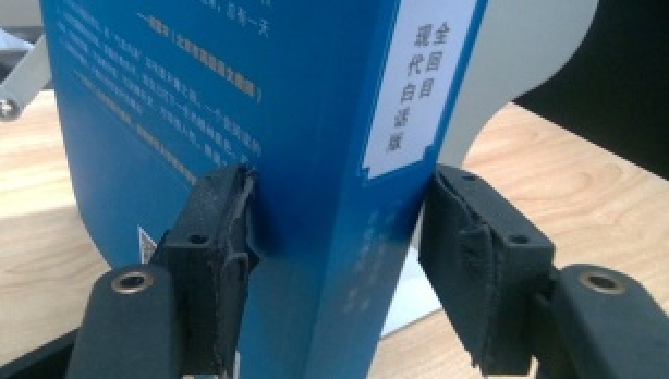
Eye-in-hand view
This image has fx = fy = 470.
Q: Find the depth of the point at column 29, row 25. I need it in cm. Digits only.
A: 119.3
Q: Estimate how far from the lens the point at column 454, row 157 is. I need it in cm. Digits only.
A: 22.7
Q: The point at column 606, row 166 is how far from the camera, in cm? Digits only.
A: 40.2
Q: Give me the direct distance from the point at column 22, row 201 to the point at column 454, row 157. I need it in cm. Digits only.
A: 22.0
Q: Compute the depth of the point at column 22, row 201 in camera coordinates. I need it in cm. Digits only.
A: 23.2
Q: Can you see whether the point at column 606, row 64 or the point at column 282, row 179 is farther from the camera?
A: point at column 606, row 64
